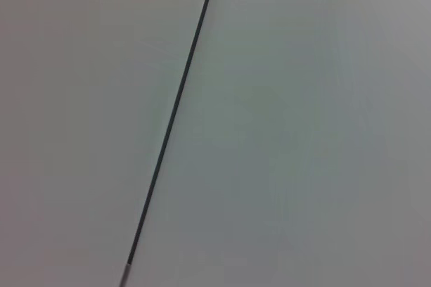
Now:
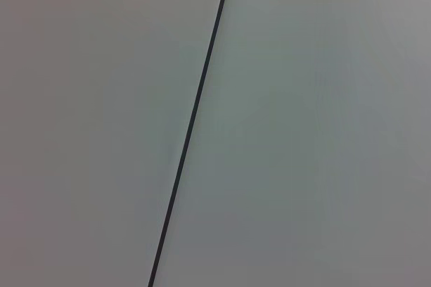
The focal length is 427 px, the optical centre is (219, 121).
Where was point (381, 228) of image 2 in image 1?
[360, 206]
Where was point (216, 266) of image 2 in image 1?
[194, 238]
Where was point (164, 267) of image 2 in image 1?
[141, 237]
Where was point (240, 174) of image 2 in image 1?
[222, 147]
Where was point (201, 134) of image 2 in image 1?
[185, 105]
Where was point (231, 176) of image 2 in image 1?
[214, 149]
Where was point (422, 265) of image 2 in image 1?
[398, 245]
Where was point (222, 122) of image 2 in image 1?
[207, 94]
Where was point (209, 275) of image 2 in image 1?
[187, 247]
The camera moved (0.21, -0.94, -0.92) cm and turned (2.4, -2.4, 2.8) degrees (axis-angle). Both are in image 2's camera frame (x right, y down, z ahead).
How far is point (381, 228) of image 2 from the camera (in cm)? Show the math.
Match in image 1: (360, 206)
Lens distortion: small
Without the rotation = (360, 206) rotated by (-2.4, 2.4, -2.8) degrees = (386, 219)
Disparity in y = 219 - 228 = -9 px, too small to triangulate
Estimated depth ≈ 38.4 cm
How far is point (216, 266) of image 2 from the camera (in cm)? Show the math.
Match in image 1: (194, 238)
Lens distortion: small
Without the rotation = (194, 238) rotated by (-2.4, 2.4, -2.8) degrees = (218, 258)
Disparity in y = 258 - 266 = -8 px, too small to triangulate
Estimated depth ≈ 37.6 cm
